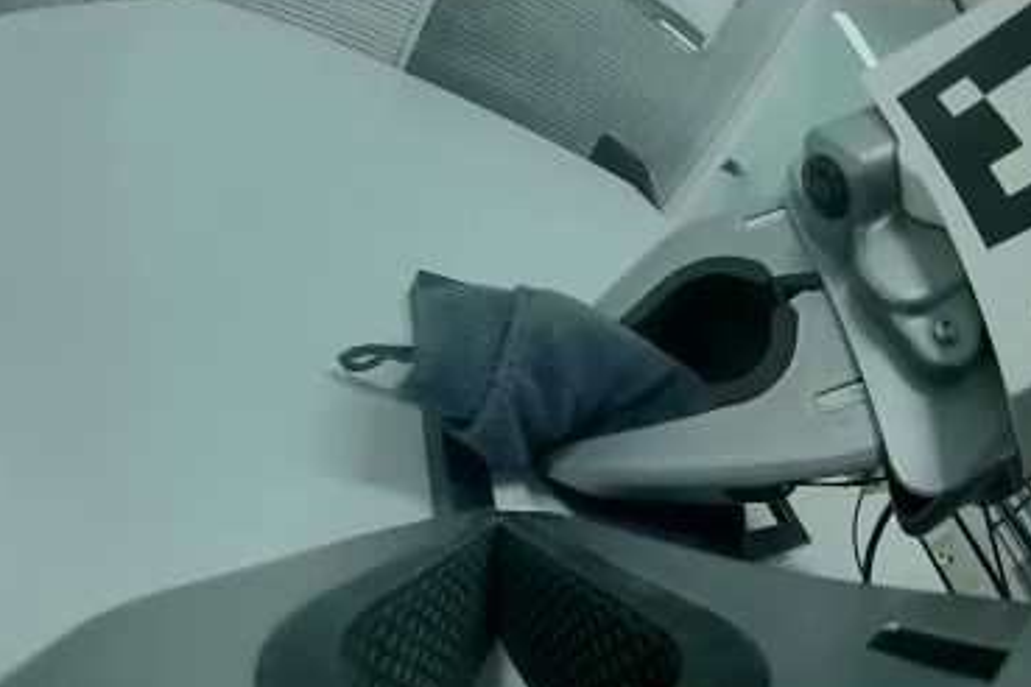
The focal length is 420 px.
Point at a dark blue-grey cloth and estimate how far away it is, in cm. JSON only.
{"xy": [521, 372], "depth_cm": 11.4}
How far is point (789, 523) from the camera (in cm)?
19.6
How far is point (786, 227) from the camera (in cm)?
12.1
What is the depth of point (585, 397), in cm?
12.1
